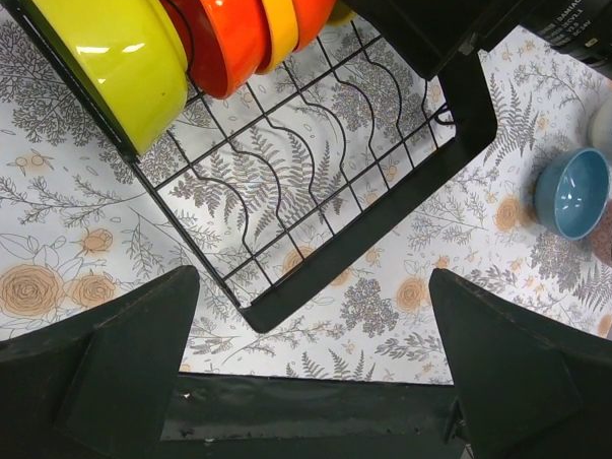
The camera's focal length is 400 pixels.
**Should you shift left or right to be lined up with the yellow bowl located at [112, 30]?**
Left.

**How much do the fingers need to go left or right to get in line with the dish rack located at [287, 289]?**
Should be 0.025 m left.

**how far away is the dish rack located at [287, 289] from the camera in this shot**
The camera is 0.346 m from the dish rack located at [287, 289].

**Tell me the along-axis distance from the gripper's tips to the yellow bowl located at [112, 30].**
Approx. 0.098 m.

